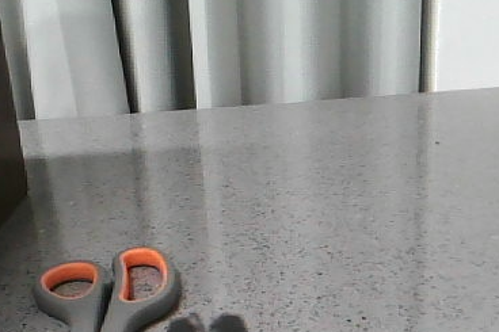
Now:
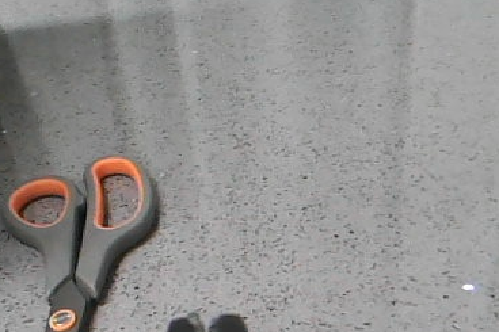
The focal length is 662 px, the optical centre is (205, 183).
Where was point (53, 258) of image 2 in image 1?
[78, 324]
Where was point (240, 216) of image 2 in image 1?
[257, 301]
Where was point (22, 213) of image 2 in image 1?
[52, 290]
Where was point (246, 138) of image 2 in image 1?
[265, 242]
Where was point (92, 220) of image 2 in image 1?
[118, 295]
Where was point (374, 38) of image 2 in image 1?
[387, 172]
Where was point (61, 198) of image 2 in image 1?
[89, 281]
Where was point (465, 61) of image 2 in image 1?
[472, 191]
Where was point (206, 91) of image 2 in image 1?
[230, 206]
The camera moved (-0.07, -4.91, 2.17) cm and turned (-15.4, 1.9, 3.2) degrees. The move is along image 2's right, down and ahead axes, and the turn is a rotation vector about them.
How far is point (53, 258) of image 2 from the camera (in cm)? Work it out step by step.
Match in image 1: (78, 324)
Lens distortion: small
Corrected for the turn = (78, 324) rotated by (15.4, -1.9, -3.2) degrees = (61, 152)
Shift in y = 152 - 258 = -106 px
Pixels from centre = 152 - 183 = -31 px
Depth = (focal length × move down - pixels from centre × move ahead) / shift = (662 × (-4.91) - (-31) × 2.17) / (-106) = (-3250.42 - (-67.27)) / (-106) = -3183.15 / (-106) = 30.0 cm
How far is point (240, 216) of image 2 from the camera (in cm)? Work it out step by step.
Match in image 1: (257, 301)
Lens distortion: small
Corrected for the turn = (257, 301) rotated by (15.4, -1.9, -3.2) degrees = (236, 119)
Shift in y = 119 - 216 = -97 px
Pixels from centre = 119 - 183 = -64 px
Depth = (focal length × move down - pixels from centre × move ahead) / shift = (662 × (-4.91) - (-64) × 2.17) / (-97) = (-3250.42 - (-138.88)) / (-97) = -3111.54 / (-97) = 32.1 cm
